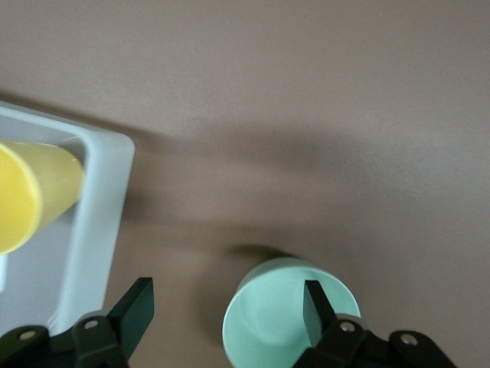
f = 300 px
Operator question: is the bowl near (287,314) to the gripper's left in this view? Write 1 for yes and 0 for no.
0

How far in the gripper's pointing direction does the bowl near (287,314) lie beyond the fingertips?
approx. 5.0 inches

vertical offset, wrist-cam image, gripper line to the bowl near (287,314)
down: 3.0 inches

